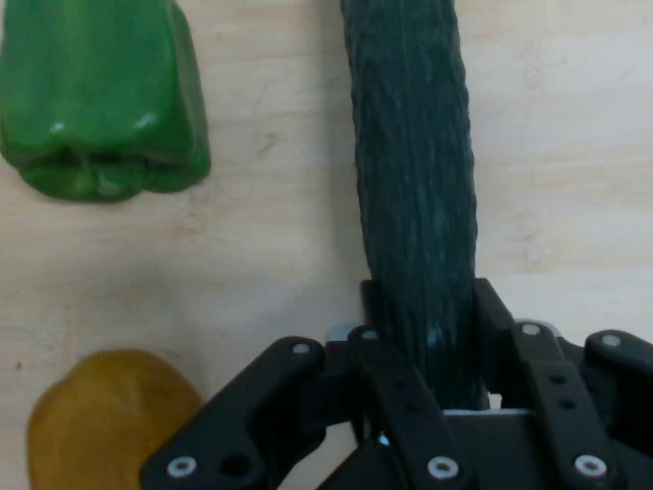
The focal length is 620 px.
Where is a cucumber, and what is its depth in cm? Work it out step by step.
Pixel: (413, 195)
Endpoints: (360, 209), (476, 198)
Apparent span = √((476 − 360)² + (209 − 198)²) = 117 px
True span ≈ 3.5 cm
Distance from the camera = focal length × true span ÷ apparent span = 620 × 3.5 ÷ 117 = 18.5 cm
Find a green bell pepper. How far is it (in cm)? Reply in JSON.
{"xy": [100, 94], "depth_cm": 18.9}
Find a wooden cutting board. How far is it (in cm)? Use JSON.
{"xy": [277, 224], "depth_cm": 23.6}
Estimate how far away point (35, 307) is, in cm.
23.3
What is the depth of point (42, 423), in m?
0.181
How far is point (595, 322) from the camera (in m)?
0.223
